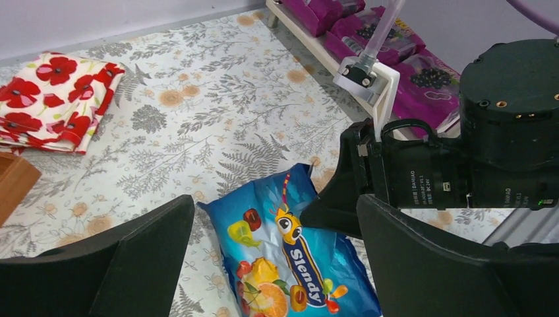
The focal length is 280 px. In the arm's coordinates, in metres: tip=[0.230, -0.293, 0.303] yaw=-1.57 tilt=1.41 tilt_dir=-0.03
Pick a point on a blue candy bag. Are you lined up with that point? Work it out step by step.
Blue candy bag: pixel (294, 265)
Where the gripper would land if it went straight down: (240, 273)
Error right in the picture ≈ 0.056 m
Error up in the picture ≈ 0.002 m
Picture right, in the arm's axes = (cos(yaw), sin(yaw)) = (cos(-1.57), sin(-1.57)) = (0.001, -1.000)
Picture up, in the arm's axes = (-sin(yaw), cos(yaw)) = (1.000, 0.001)
Move = error right × picture right + error up × picture up = 0.056 × (0.001, -1.000) + 0.002 × (1.000, 0.001) = (0.002, -0.056) m
Goal = tip + move = (0.230, -0.293) + (0.002, -0.056) = (0.232, -0.349) m
Length of the move = √(0.002² + (-0.056)²) = 0.056 m
Lined up (within 0.02 m)? 0.056 ≥ 0.02, so no
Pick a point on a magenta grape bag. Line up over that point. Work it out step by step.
Magenta grape bag: pixel (426, 102)
Where the gripper would land if it went straight down: (240, 273)
Error right in the picture ≈ 0.271 m
Error up in the picture ≈ 0.256 m
Picture right, in the arm's axes = (cos(yaw), sin(yaw)) = (cos(-1.57), sin(-1.57)) = (0.001, -1.000)
Picture up, in the arm's axes = (-sin(yaw), cos(yaw)) = (1.000, 0.001)
Move = error right × picture right + error up × picture up = 0.271 × (0.001, -1.000) + 0.256 × (1.000, 0.001) = (0.256, -0.271) m
Goal = tip + move = (0.230, -0.293) + (0.256, -0.271) = (0.486, -0.564) m
Length of the move = √(0.256² + (-0.271)²) = 0.373 m
Lined up before moving (within 0.02 m)? 0.373 ≥ 0.02, so no
